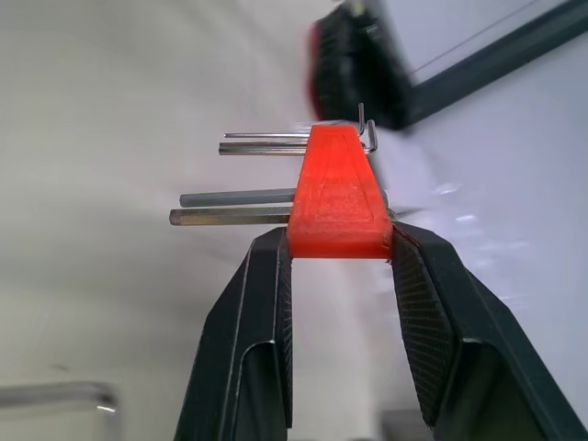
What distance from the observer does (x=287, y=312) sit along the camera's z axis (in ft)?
0.237

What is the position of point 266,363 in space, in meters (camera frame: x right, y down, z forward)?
(-0.004, 0.024, 0.061)

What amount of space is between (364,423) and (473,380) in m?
0.243

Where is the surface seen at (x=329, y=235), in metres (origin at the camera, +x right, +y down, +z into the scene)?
(0.010, 0.004, 0.090)

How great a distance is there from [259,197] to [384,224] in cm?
4.0

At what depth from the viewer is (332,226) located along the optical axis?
92 mm

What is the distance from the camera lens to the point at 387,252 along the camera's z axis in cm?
9.0

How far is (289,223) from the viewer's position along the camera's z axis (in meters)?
0.095

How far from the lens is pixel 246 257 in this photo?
0.257ft

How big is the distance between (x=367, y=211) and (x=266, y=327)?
0.154ft

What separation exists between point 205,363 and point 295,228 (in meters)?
0.043

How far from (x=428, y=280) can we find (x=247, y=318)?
0.035m

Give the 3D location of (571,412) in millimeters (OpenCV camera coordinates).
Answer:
(42, 28, 53)

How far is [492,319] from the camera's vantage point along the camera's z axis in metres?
0.061

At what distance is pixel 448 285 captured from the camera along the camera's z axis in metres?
0.066

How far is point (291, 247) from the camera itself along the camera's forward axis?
0.092 m

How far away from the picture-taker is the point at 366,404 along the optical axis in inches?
10.71
